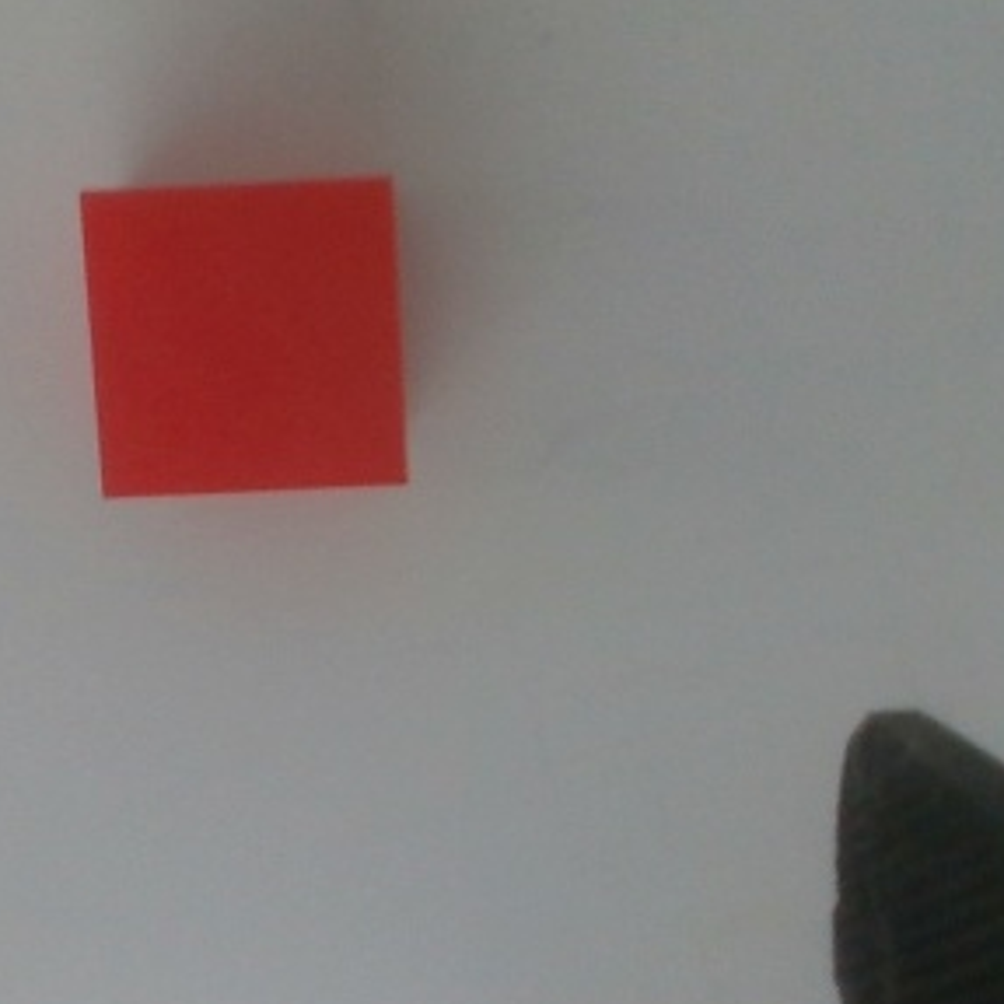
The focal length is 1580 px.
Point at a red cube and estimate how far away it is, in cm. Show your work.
Position in the image: (246, 337)
Endpoints: (237, 182), (254, 489)
Apparent size = √((254 - 237)² + (489 - 182)²) = 307 px
Real size ≈ 4.8 cm
Depth = focal length · real size / apparent size = 1580 · 4.8 / 307 = 24.7 cm
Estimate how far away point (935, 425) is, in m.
0.293
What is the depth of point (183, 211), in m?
0.243
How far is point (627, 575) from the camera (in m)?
0.297
